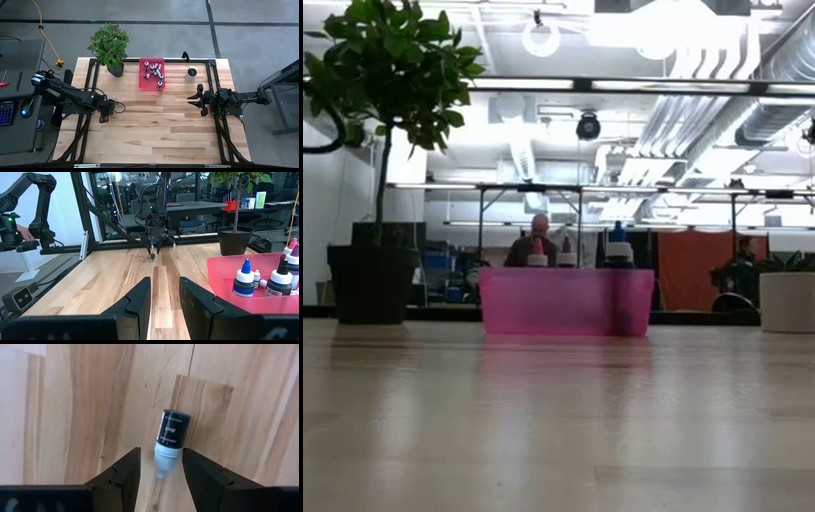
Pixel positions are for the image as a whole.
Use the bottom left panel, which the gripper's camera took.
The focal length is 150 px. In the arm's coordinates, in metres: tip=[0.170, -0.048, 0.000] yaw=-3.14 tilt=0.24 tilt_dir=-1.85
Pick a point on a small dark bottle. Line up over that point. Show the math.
Small dark bottle: at (170, 435)
Going straight down, the gripper lands at: (164, 455)
Gap right in the picture ≈ 0.002 m
Gap up in the picture ≈ 0.017 m
Picture right, in the arm's axes = (cos(yaw), sin(yaw)) = (cos(-3.14), sin(-3.14)) = (-1.000, -0.002)
Picture up, in the arm's axes = (-sin(yaw), cos(yaw)) = (0.002, -1.000)
Move = gap right × picture right + gap up × picture up = 0.002 × (-1.000, -0.002) + 0.017 × (0.002, -1.000) = (-0.002, -0.017) m
New position = tip + move = (0.170, -0.048) + (-0.002, -0.017) = (0.168, -0.065) m
Distance to move = √((-0.002)² + (-0.017)²) = 0.017 m
Lined up before the move (within 0.02 m)? 0.017 < 0.02, so yes
